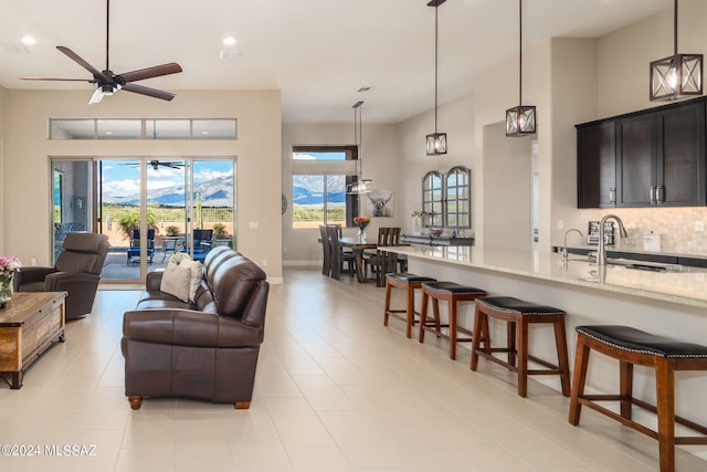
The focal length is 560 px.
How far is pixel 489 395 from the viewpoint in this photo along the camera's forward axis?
148 inches

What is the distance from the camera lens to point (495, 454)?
2.78m

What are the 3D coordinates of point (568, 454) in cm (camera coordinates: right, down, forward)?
(106, 108, 277)

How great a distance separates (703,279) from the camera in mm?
3088

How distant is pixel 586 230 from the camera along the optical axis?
7.15m

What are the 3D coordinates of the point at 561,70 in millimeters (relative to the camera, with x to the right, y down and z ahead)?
(2617, -2082, 7023)

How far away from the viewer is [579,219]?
7.14 m

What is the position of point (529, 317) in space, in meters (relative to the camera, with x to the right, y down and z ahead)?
(1.14, 0.53, 3.62)

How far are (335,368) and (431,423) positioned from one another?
1358 mm

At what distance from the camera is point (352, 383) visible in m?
4.05

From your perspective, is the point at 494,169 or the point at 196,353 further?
the point at 494,169

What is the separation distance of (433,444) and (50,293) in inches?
165

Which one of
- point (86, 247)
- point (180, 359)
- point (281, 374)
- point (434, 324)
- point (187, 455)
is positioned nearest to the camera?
point (187, 455)

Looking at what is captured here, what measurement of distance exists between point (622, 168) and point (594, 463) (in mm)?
4595

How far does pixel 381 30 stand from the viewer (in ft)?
22.2

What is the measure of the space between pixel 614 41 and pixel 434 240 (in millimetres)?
4583

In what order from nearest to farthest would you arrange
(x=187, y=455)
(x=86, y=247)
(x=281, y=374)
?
1. (x=187, y=455)
2. (x=281, y=374)
3. (x=86, y=247)

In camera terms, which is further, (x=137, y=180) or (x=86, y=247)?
(x=137, y=180)

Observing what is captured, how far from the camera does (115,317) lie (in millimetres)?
6707

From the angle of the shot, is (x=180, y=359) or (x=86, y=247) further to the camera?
(x=86, y=247)

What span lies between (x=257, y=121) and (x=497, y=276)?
641 centimetres

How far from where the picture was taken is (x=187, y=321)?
3.46 meters

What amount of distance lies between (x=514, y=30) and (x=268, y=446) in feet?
18.8
